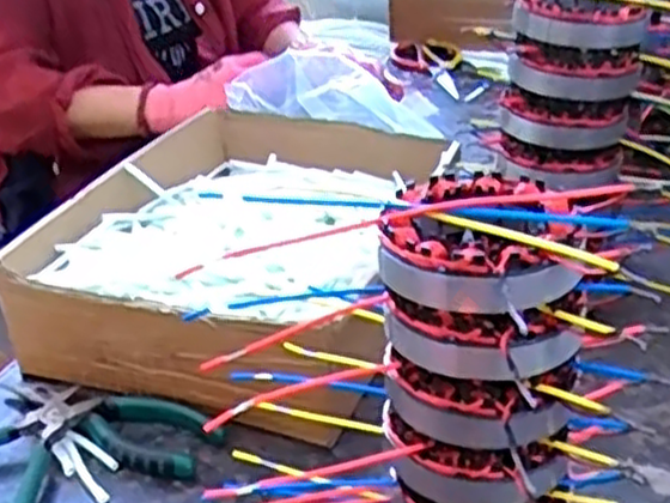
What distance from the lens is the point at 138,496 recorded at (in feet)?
1.664

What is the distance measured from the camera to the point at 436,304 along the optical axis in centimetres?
35.4

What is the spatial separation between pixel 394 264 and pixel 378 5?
1.184 m

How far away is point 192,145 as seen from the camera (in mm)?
772

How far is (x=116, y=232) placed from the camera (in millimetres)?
634

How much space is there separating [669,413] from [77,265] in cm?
40.6

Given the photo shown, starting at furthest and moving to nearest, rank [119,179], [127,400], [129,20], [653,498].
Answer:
[129,20], [119,179], [127,400], [653,498]

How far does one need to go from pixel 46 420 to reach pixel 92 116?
50.3 cm

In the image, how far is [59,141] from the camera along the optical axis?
0.976 meters

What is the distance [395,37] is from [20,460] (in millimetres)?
872

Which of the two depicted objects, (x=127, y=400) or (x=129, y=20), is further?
(x=129, y=20)

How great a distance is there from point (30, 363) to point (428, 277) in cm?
37.0

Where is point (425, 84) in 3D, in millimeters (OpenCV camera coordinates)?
(115, -212, 1120)

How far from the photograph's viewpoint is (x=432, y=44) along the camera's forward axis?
4.020 feet

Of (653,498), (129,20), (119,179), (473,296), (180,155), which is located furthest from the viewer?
(129,20)

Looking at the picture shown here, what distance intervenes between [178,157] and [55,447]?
311 millimetres

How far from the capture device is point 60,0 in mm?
1013

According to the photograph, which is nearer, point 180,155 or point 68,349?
point 68,349

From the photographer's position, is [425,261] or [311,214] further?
[311,214]

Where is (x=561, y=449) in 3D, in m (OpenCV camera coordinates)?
(0.102, 0.089, 0.394)

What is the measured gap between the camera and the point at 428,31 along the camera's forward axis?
48.07 inches

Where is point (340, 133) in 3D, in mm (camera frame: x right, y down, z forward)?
(5, -104, 777)

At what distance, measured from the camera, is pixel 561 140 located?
594 mm
